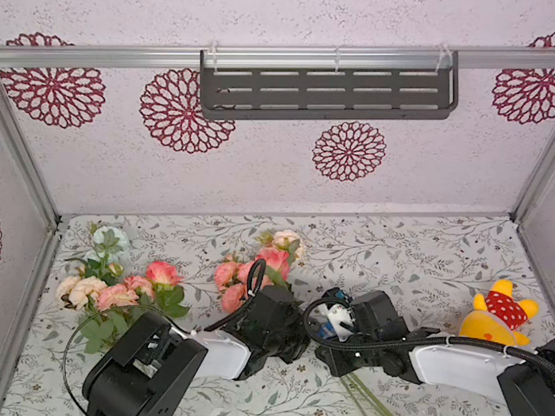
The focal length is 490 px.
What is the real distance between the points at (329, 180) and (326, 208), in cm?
8.5
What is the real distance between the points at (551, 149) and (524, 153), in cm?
5.5
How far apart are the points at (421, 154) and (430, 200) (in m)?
0.159
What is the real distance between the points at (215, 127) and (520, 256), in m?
0.768
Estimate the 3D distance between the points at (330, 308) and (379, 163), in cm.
46.4
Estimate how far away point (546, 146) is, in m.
1.123
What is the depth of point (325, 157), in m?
1.160
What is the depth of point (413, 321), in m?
1.049
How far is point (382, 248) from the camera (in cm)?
118.3
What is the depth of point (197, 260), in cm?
115.4
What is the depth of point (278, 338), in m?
0.859
